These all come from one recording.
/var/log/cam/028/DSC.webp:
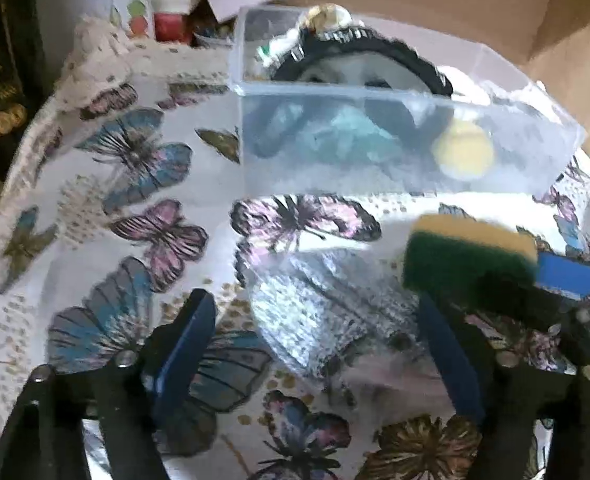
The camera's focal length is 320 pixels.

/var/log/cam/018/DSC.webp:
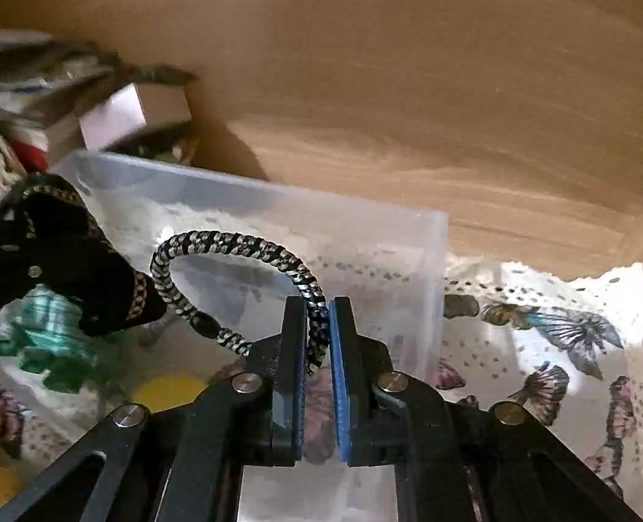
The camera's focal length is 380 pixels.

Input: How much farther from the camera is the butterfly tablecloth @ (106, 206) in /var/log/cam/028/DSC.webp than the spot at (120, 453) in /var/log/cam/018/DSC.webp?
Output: 107 mm
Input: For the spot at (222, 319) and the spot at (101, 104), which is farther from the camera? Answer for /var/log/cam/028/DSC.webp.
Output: The spot at (101, 104)
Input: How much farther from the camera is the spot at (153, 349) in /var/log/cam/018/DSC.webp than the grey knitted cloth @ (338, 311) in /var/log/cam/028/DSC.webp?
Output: 68 mm
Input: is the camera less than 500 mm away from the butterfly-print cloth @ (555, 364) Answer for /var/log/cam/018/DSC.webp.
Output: Yes
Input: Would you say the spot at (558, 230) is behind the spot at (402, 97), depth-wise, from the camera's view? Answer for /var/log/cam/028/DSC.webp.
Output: Yes
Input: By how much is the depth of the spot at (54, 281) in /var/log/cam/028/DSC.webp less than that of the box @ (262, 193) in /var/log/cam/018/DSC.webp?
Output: 88 mm
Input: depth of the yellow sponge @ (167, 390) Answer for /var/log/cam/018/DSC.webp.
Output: 158 mm
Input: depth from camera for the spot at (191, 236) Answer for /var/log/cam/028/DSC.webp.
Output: 160 mm
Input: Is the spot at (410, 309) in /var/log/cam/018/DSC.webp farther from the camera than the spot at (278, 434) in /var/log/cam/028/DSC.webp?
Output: Yes
